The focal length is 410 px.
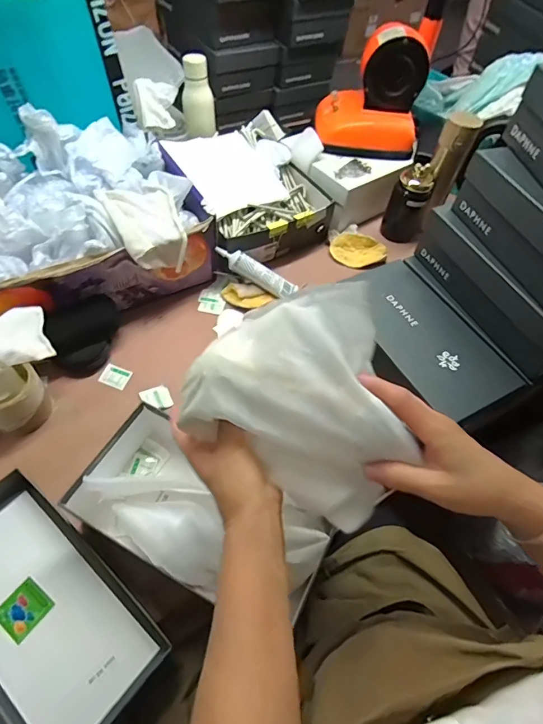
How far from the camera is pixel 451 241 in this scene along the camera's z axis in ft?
2.14

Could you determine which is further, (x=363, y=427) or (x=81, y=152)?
(x=81, y=152)

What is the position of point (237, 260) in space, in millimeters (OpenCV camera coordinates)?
(-62, -183, 735)

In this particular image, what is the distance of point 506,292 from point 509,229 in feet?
0.29

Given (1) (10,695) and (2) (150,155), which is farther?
(2) (150,155)

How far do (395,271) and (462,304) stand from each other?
12.1 cm

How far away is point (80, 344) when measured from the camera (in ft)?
2.16

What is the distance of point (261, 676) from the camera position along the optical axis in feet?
0.94

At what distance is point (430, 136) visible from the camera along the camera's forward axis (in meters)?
0.98

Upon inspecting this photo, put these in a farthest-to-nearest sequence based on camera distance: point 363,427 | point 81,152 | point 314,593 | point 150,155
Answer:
point 150,155 > point 81,152 > point 314,593 > point 363,427

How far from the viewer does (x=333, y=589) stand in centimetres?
53.9

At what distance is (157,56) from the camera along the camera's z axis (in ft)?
3.27

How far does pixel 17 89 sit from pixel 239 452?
0.70 m

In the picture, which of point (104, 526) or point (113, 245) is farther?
point (113, 245)

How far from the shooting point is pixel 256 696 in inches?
10.92

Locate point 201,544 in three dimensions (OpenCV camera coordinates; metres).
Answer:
(-0.080, 0.208, 0.464)

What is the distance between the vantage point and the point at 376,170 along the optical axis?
85.3cm

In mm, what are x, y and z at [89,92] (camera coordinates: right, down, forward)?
(-317, -469, 710)

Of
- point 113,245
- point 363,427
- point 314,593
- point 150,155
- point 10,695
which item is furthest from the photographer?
point 150,155

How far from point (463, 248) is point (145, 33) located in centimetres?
93.2

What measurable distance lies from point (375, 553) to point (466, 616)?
12.1 centimetres

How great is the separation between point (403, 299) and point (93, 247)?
490 millimetres

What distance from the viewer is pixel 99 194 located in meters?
0.65
